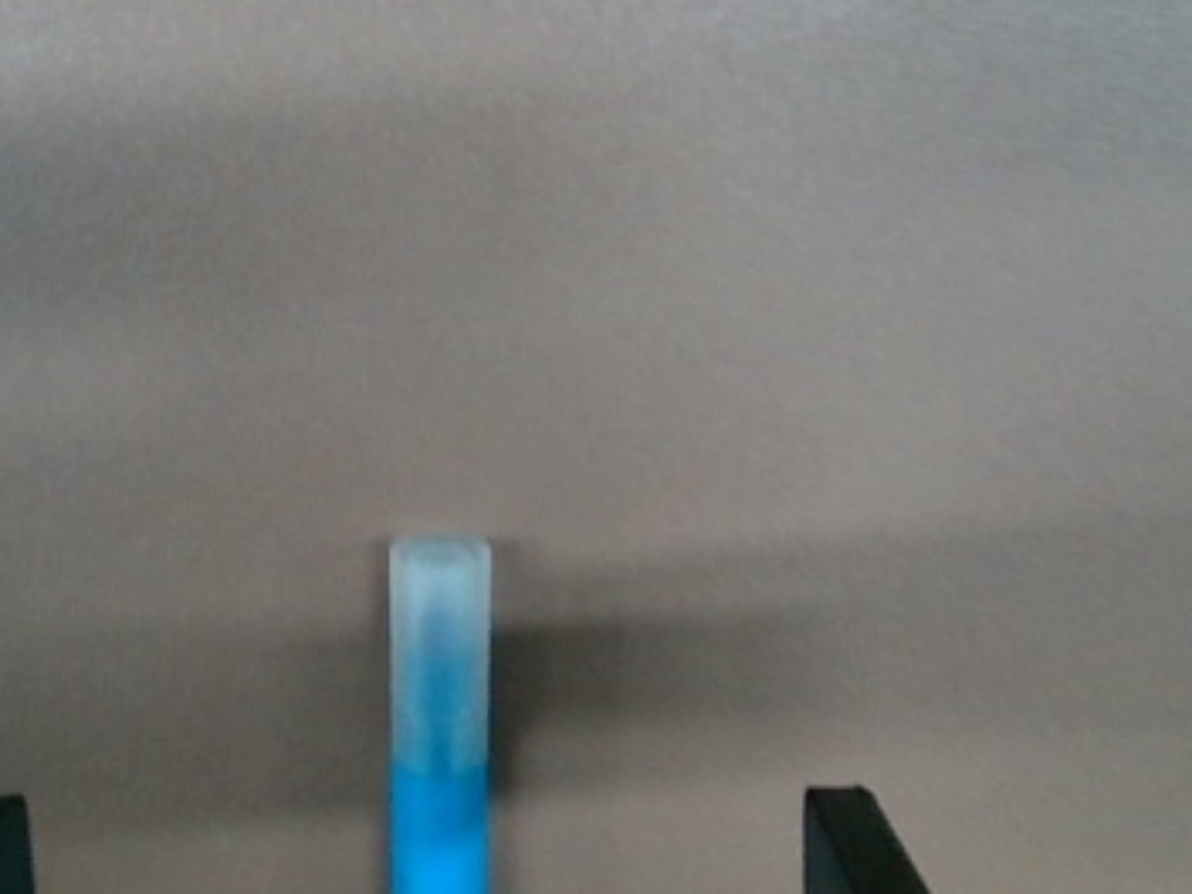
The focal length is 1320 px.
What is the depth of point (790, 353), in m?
0.190
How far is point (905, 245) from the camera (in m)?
0.185
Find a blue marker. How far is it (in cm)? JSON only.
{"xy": [441, 577], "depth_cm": 19.2}
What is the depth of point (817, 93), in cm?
18.1
